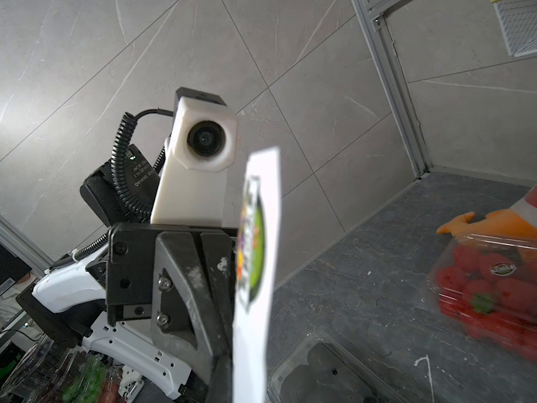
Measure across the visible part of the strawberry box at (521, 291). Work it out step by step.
True span ≈ 15.5 cm
Edges: (516, 353), (527, 239)
Apparent span = √((527 - 516)² + (353 - 239)²) = 115 px
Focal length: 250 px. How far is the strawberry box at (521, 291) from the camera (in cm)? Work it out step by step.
Depth = focal length × true span / apparent span = 250 × 15.5 / 115 = 33.7 cm
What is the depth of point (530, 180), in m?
0.504
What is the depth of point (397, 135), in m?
0.727
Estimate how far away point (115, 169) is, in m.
0.203
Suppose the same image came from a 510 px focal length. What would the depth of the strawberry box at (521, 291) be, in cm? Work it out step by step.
Depth = focal length × true span / apparent span = 510 × 15.5 / 115 = 68.7 cm
